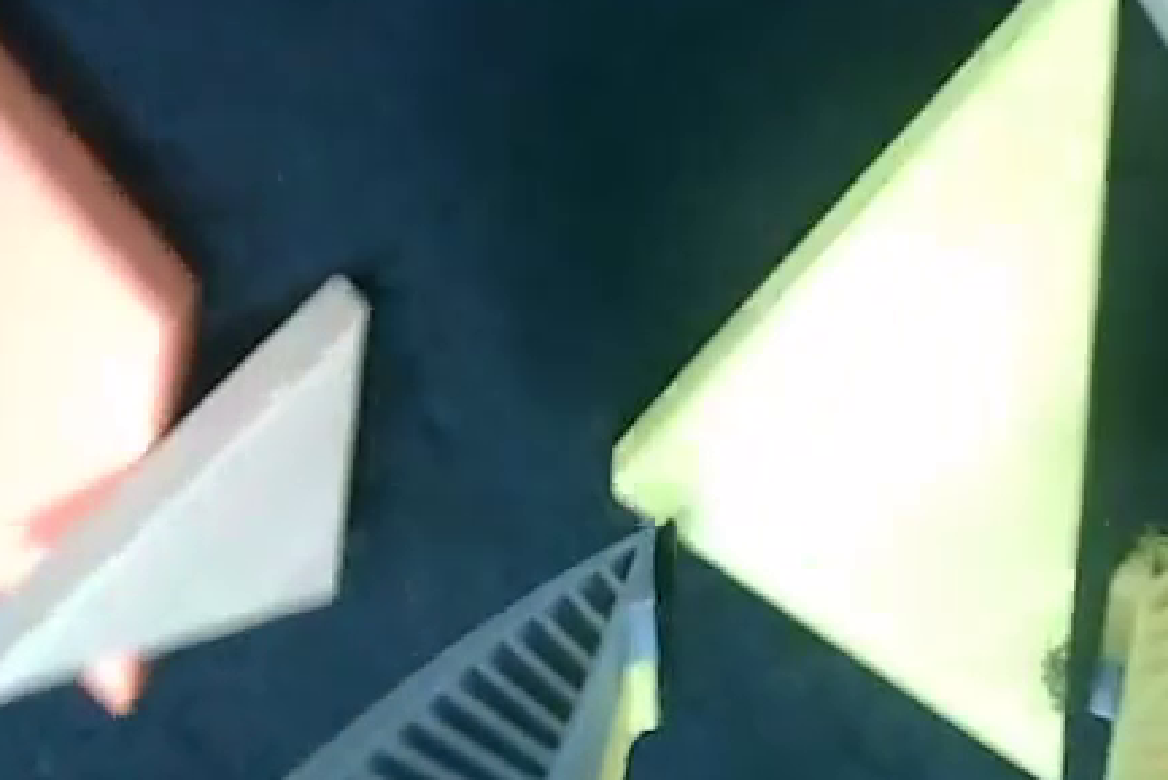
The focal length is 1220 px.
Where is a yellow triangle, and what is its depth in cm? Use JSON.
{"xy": [867, 449], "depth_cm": 12.6}
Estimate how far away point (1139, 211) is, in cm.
11.8
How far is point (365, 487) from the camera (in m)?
0.128
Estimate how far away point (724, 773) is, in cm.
15.1
